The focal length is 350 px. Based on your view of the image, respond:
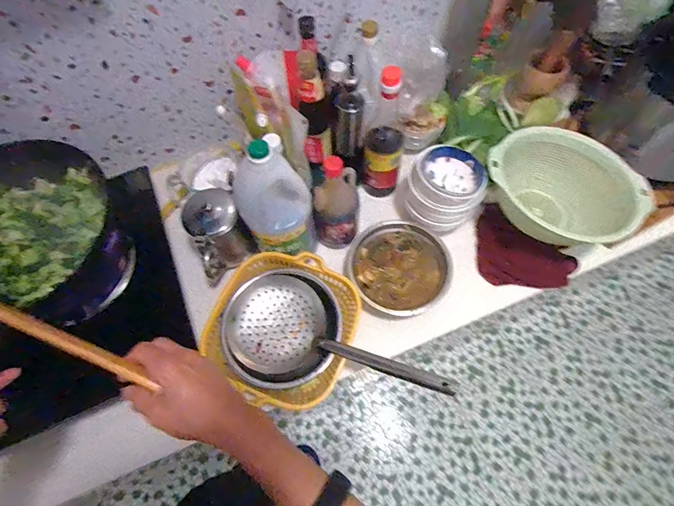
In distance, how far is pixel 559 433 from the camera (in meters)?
1.35

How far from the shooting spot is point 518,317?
1.54 meters

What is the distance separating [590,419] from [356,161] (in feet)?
4.58

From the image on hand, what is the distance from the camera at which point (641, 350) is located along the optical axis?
1483 mm

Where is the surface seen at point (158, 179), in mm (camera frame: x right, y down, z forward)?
(-380, -157, 754)

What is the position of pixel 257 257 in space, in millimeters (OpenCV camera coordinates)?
(-142, 8, 634)

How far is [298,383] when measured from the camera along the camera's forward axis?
1.799 feet

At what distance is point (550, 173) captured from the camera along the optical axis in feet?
2.27

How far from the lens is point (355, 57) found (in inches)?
27.86

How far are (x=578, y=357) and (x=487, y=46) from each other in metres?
1.30

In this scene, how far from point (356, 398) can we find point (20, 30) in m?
1.38

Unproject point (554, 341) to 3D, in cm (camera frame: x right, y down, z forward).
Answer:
(92.3, 37.6, 149.8)

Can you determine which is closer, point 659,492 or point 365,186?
point 365,186

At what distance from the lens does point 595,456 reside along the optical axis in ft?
4.31

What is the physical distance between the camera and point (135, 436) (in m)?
0.61

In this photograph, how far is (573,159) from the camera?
2.178 ft

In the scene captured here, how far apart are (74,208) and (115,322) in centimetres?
20.5

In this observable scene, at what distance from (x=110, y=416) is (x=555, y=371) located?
5.062ft

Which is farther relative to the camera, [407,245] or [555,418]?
[555,418]

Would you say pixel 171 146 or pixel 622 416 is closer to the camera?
pixel 171 146

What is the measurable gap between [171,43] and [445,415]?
144.5cm
